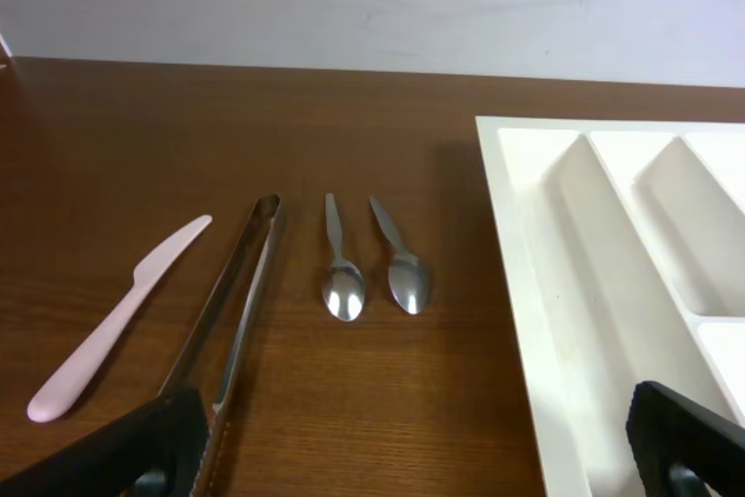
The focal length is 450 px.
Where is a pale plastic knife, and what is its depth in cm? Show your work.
Location: (117, 318)
Endpoints: (36, 421), (197, 217)
Size in pixels = √((197 − 36)² + (421 − 217)²) = 260 px
Physical size ≈ 16.7 cm
Distance = focal length × physical size / size in pixels = 450 × 16.7 / 260 = 28.9 cm
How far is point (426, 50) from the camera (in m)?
0.567
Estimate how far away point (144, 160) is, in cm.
41.2
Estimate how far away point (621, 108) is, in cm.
52.4
